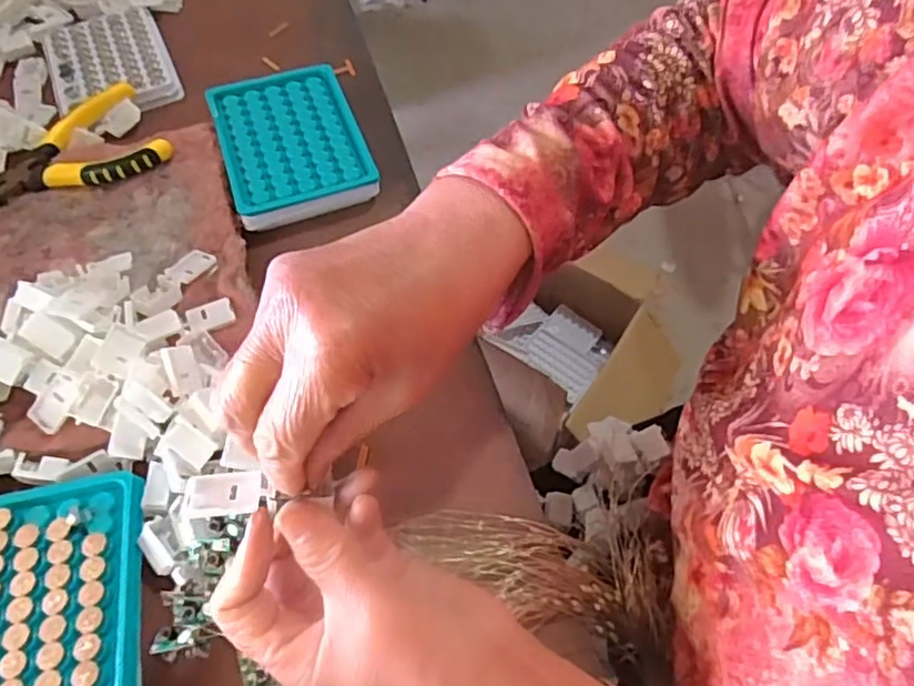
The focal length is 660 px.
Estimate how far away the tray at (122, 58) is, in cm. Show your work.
Endpoints: (51, 82), (169, 53)
Actual span ≈ 10.0 cm
Span in the image = sqrt((169 - 51)^2 + (82 - 53)^2) = 122 px
Depth = focal length * actual span / span in the image = 660 * 10.0 / 122 = 54.1 cm
